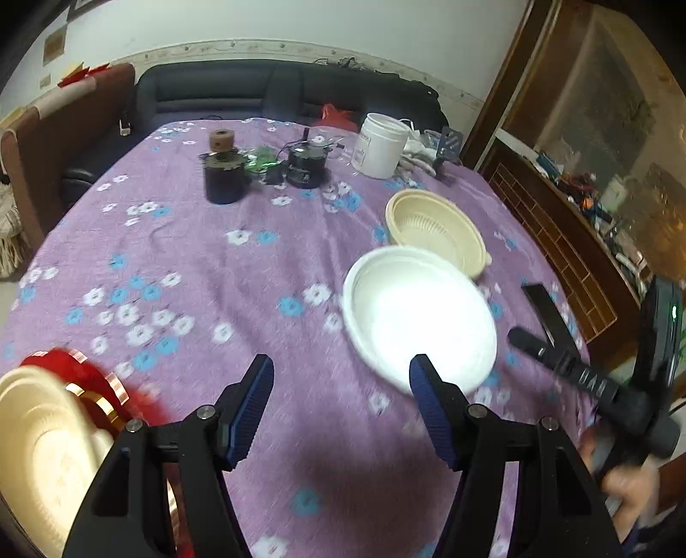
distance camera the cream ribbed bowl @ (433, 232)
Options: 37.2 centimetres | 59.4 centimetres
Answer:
37.2 centimetres
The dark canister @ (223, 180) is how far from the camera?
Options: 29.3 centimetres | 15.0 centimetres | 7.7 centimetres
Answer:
29.3 centimetres
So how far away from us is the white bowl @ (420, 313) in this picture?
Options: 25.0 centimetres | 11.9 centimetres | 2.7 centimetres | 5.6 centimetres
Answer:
25.0 centimetres
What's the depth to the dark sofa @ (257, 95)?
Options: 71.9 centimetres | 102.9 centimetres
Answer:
102.9 centimetres
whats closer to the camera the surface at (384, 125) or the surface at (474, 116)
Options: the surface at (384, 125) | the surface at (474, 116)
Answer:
the surface at (384, 125)
